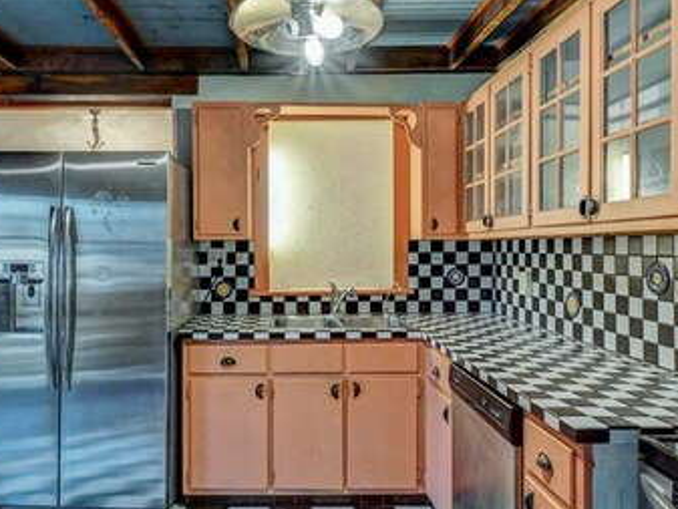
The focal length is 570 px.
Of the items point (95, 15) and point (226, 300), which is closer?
point (95, 15)

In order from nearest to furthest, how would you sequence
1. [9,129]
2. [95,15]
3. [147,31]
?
1. [95,15]
2. [147,31]
3. [9,129]

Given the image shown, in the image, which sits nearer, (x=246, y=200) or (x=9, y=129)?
(x=246, y=200)

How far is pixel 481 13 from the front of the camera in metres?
2.82

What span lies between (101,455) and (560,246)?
7.64 ft

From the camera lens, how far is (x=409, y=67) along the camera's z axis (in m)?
3.27

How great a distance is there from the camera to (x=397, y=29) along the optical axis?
3.01 m

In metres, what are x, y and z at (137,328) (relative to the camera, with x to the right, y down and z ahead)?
(-0.95, 0.35, 2.62)

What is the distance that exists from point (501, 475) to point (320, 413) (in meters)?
1.12

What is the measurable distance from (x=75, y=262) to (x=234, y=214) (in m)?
0.86

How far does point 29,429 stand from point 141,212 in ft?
3.80

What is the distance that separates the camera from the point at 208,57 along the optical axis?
322cm

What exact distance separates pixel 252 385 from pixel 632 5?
2104 mm

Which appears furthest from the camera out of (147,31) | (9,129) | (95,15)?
(9,129)

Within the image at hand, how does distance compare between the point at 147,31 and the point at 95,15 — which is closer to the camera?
the point at 95,15

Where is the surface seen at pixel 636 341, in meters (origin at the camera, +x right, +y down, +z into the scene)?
(1.06, 0.31, 2.17)

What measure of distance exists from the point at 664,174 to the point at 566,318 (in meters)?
1.20

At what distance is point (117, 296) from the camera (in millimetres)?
2611

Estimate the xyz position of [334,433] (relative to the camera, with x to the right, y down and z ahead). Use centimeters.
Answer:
(-3, 86, 277)

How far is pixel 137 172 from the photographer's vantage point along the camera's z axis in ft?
8.54

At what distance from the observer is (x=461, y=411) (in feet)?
7.15

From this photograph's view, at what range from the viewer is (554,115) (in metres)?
2.18

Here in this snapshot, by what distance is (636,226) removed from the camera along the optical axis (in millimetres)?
1671
